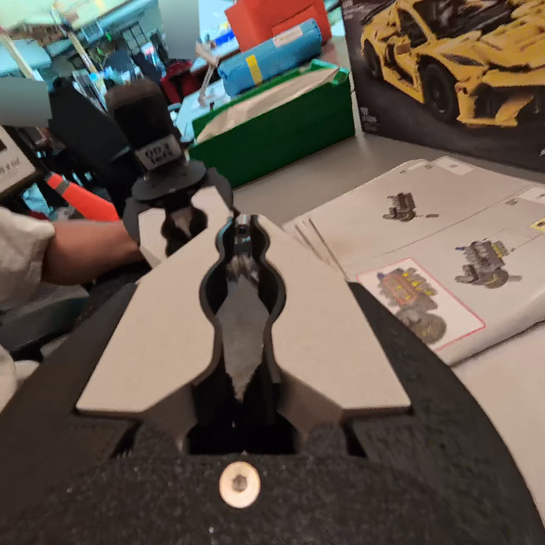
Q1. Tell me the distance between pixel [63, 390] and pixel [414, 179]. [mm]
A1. around 428 millimeters

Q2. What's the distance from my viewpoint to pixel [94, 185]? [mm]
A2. around 3582 millimeters

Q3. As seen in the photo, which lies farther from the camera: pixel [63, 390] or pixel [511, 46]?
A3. pixel [511, 46]

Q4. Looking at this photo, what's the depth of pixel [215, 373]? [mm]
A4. around 73 millimeters

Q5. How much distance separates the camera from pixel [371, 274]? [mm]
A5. around 316 millimeters

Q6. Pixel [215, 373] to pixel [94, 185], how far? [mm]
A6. around 4175 millimeters

